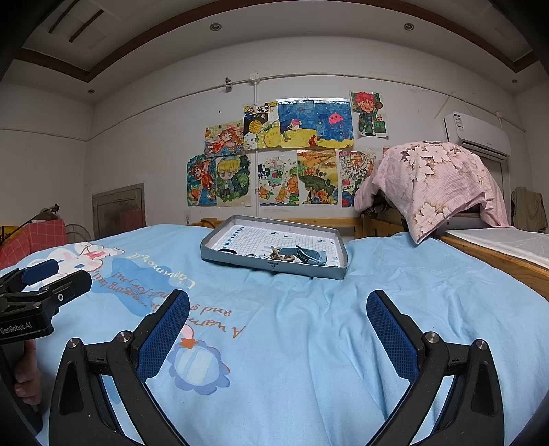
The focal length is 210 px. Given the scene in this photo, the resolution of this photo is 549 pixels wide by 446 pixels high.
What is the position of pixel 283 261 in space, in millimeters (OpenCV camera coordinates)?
(16, 66, 459)

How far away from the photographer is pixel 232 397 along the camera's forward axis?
137mm

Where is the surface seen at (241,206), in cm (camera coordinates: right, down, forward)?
(-24.2, -17.0, 143.2)

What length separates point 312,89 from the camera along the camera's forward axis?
124.4cm

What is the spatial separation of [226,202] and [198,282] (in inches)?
42.95

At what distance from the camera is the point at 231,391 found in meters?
0.144

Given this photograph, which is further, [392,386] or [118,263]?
[118,263]

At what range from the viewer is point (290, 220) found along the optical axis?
138.2cm

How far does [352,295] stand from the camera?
13.13 inches

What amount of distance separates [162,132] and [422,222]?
1856 millimetres

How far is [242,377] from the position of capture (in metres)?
0.162

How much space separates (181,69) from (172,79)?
125 millimetres

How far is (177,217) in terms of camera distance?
59.95 inches

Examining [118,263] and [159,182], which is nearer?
[118,263]

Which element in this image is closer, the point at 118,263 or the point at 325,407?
the point at 325,407

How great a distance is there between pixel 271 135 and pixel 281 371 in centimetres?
140.3

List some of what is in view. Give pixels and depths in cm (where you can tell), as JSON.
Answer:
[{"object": "shallow grey tray", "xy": [233, 260], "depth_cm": 48.1}, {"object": "pink flowered cloth", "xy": [439, 181], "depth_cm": 49.7}, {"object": "wooden bed rail", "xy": [497, 260]}]

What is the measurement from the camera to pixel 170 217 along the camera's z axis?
153.6cm
